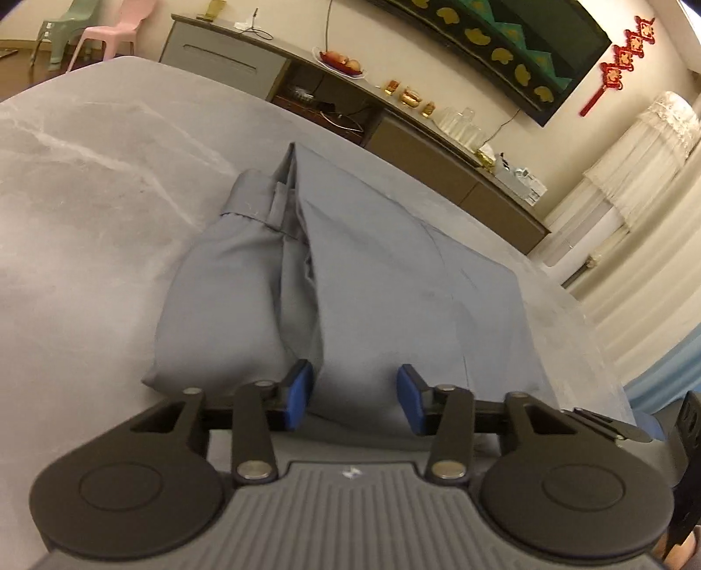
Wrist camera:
Query: Check whether the distance from the camera to pixel 415,107 is below 4 metres. Return JSON.
Result: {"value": true}
Query: Please identify which of pixel 515,183 and pixel 120,335 is nearest the camera. Return JSON.
Result: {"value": "pixel 120,335"}
Query: Tell me how far into the scene pixel 300,101 sits, measured from the camera. (Unit: metres) Return JSON.
Result: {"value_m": 1.37}
Query: In this picture, how far from the camera is pixel 296,128? (Unit: metres) Return JSON.
Result: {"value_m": 0.46}
